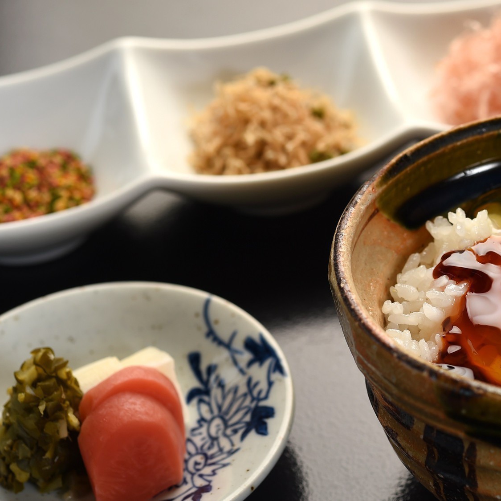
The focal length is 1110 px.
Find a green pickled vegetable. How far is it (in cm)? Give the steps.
Location: (36, 428)
Endpoints: (18, 490), (52, 351)
Size in the image = √((52 - 18)² + (490 - 351)²) = 143 px
Actual size ≈ 4.2 cm
Distance from the camera = focal length × actual size / size in the image = 1110 × 4.2 / 143 = 32.6 cm
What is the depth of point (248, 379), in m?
0.352
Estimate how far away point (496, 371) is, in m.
0.282
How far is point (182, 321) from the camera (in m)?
0.377
